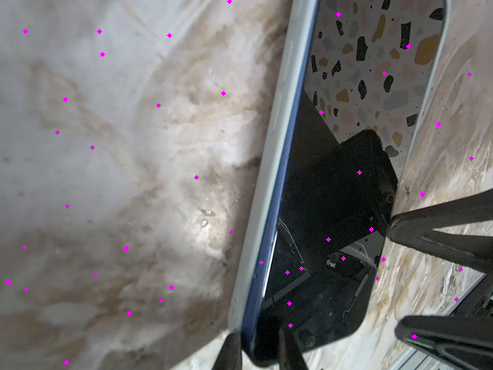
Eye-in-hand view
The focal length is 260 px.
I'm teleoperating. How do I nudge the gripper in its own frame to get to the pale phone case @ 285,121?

right: 1.0 cm; up: 7.2 cm; forward: 2.7 cm

